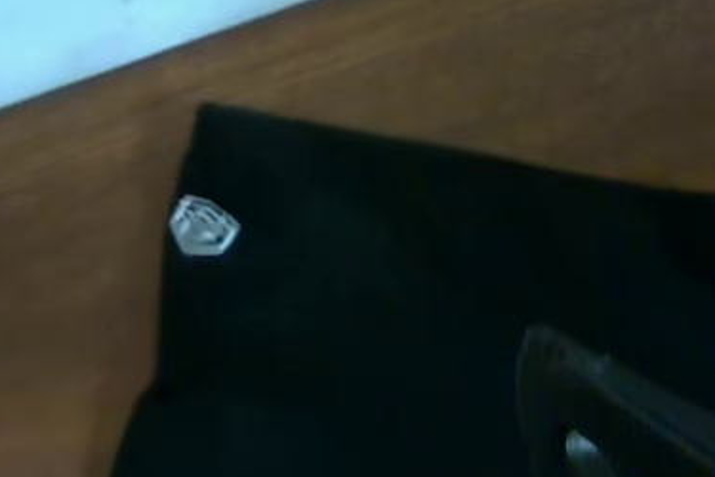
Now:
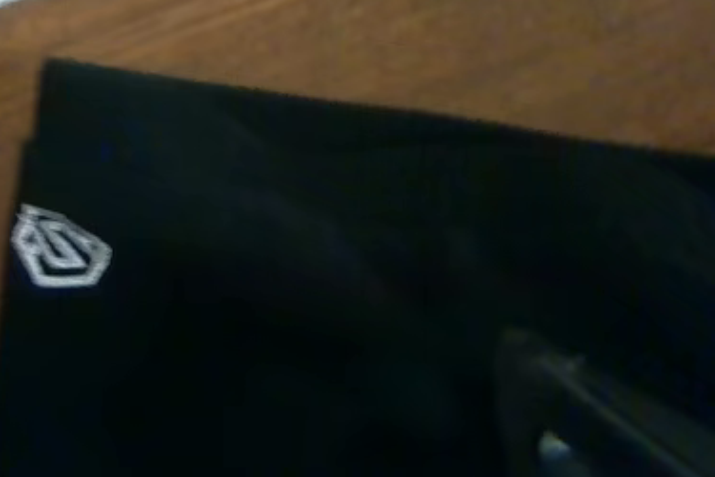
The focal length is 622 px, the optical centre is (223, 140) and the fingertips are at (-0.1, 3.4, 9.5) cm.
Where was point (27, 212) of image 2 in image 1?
[185, 198]
